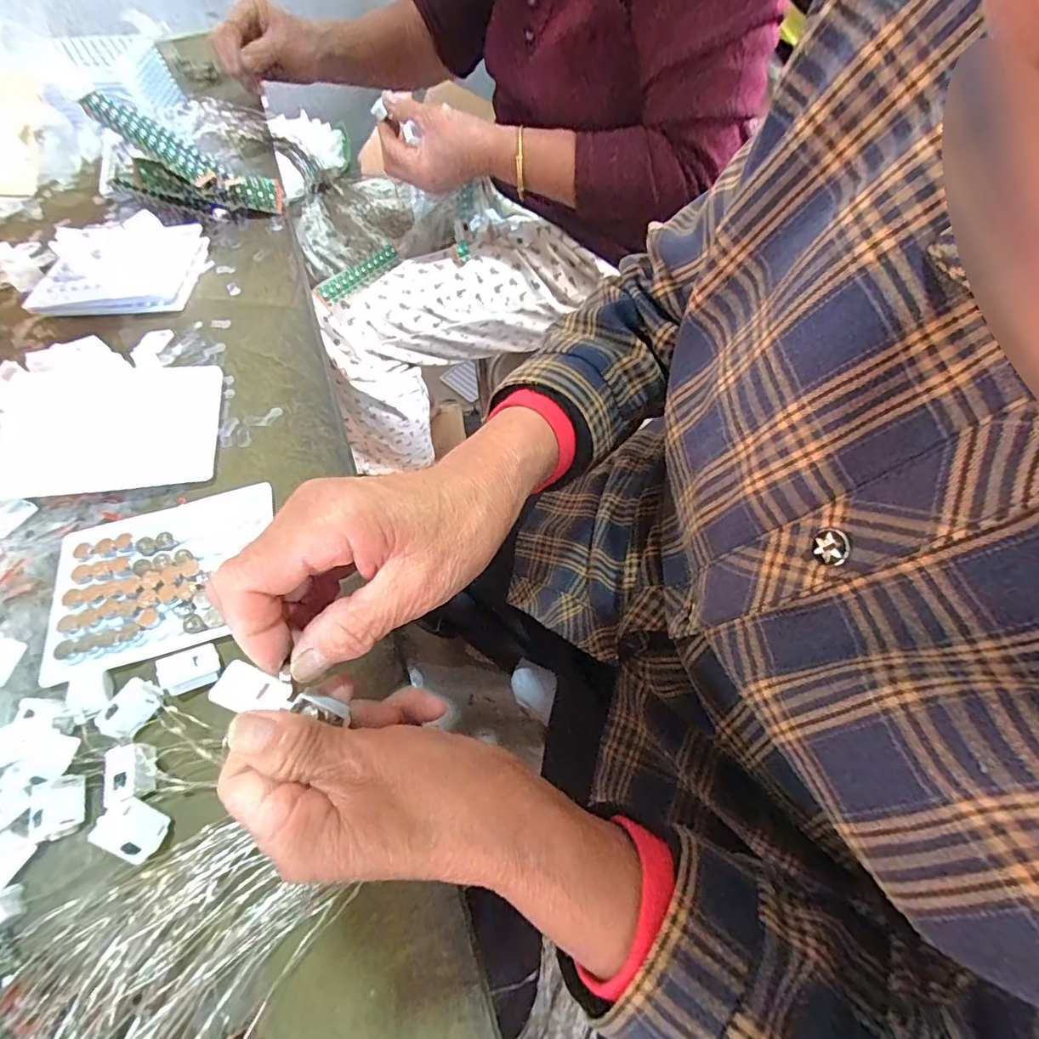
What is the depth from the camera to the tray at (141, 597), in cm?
30.0
